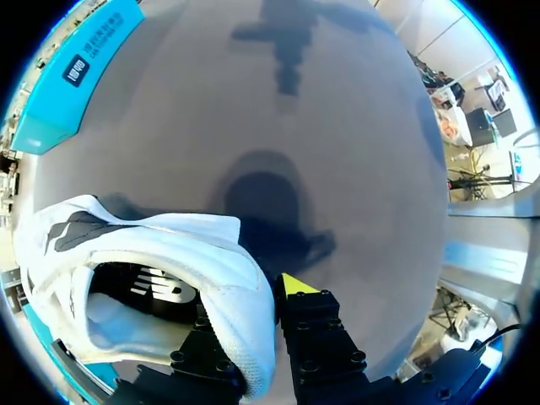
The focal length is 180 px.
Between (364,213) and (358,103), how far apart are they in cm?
13.4

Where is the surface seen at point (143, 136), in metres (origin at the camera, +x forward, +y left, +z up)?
(0.159, 0.147, 0.083)

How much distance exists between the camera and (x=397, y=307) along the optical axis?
17.4 cm

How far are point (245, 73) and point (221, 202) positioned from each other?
6.02 inches

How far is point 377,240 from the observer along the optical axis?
172mm

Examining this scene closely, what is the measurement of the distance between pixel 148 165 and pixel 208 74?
130mm

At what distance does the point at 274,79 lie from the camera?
16.8cm

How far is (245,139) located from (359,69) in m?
0.202

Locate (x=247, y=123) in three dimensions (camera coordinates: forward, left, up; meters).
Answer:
(0.166, 0.021, 0.084)

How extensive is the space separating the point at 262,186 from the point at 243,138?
0.052 meters

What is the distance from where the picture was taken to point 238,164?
16.5 cm

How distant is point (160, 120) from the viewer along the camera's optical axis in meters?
0.161

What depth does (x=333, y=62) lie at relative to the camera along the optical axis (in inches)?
6.79

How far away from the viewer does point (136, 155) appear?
0.159m

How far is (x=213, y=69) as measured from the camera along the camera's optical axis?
0.164m

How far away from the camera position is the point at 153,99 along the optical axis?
16.0cm

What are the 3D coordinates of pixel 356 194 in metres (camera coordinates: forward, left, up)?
(0.171, -0.092, 0.013)

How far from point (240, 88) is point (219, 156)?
0.279 ft
